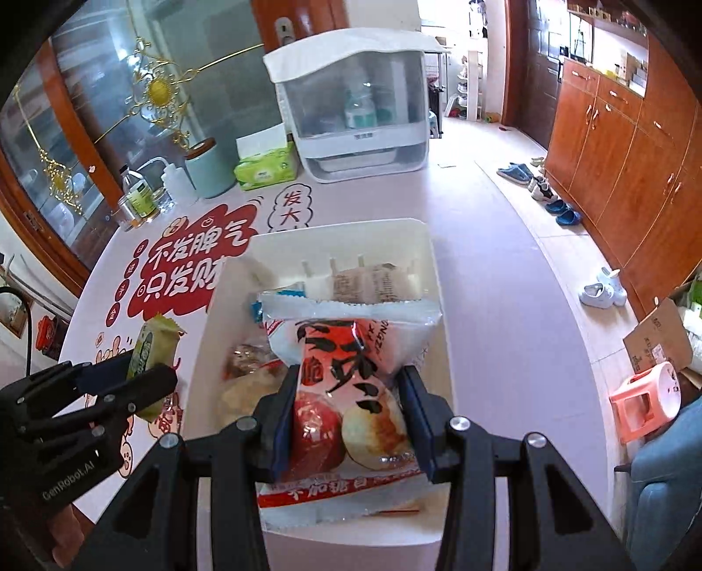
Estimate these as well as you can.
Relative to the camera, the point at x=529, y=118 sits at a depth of 1820 millimeters.
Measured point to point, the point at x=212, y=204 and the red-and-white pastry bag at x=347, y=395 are 632 millimeters apart.
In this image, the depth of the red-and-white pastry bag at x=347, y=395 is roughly 88 millimeters.
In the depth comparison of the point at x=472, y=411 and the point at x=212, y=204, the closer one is the point at x=472, y=411.
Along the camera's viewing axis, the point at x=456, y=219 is 398 millimeters out.
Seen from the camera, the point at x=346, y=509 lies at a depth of 83 millimeters.
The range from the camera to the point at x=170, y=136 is 494 millimeters.
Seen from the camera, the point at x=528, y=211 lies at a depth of 1366 millimeters.
